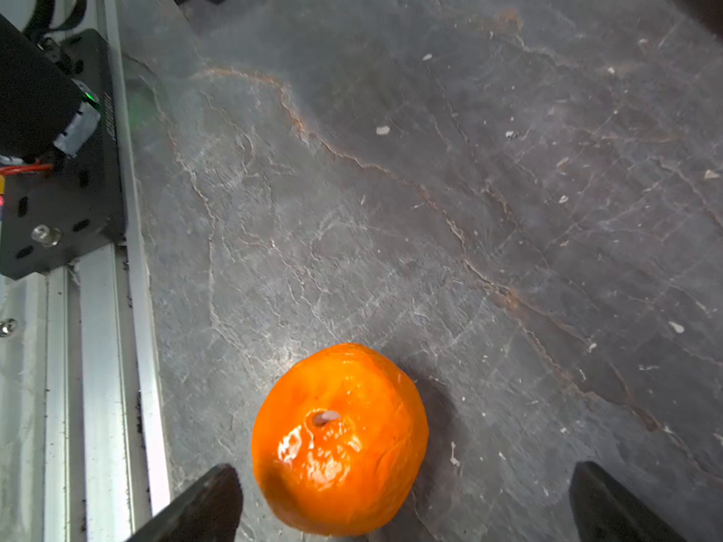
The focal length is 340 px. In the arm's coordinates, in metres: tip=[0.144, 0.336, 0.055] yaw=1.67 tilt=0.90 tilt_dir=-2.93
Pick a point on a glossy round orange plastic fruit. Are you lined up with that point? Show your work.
Glossy round orange plastic fruit: pixel (340, 426)
Going straight down, the gripper lands at: (407, 484)
Gap right in the picture ≈ -0.019 m
Gap up in the picture ≈ 0.015 m
Picture right, in the arm's axes = (cos(yaw), sin(yaw)) = (cos(1.67), sin(1.67)) = (-0.099, 0.995)
Picture up, in the arm's axes = (-sin(yaw), cos(yaw)) = (-0.995, -0.099)
Move = gap right * picture right + gap up * picture up = -0.019 * (-0.099, 0.995) + 0.015 * (-0.995, -0.099) = (-0.013, -0.020) m
Goal = tip + move = (0.144, 0.336) + (-0.013, -0.020) = (0.131, 0.316) m
Length of the move = sqrt((-0.013)^2 + (-0.020)^2) = 0.024 m
Lined up (within 0.02 m)? 0.024 >= 0.02, so no
